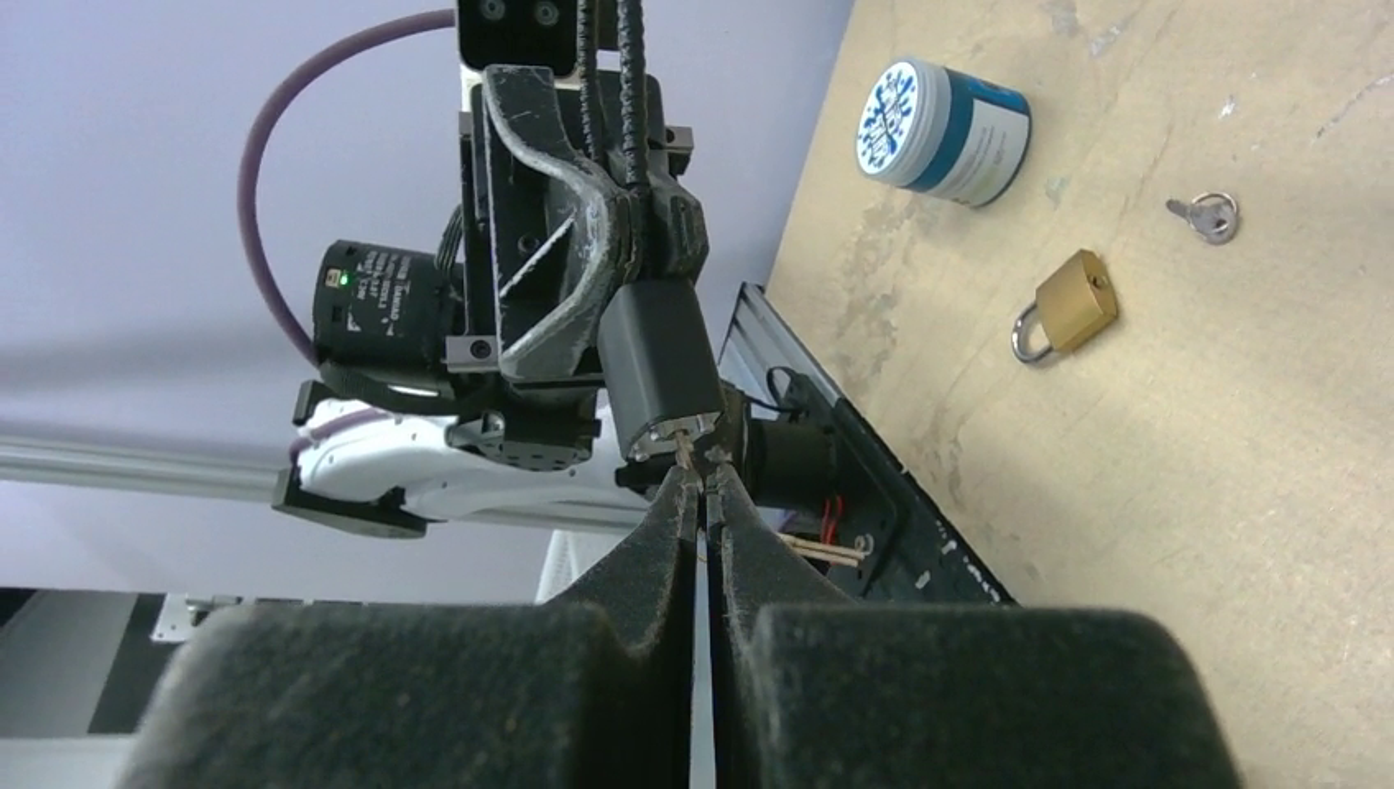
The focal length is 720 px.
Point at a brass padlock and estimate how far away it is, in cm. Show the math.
Location: (1072, 308)
Edges: (1018, 357), (1106, 275)
Size in pixels = √((1106 - 1018)² + (357 - 275)²) = 120 px
Actual size ≈ 5.7 cm
Depth = focal length · actual size / size in pixels = 720 · 5.7 / 120 = 34.2 cm
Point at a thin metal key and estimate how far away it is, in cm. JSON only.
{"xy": [1212, 212], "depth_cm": 27.0}
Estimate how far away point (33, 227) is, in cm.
59.1
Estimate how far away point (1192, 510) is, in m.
0.265
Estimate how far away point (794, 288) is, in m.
0.646
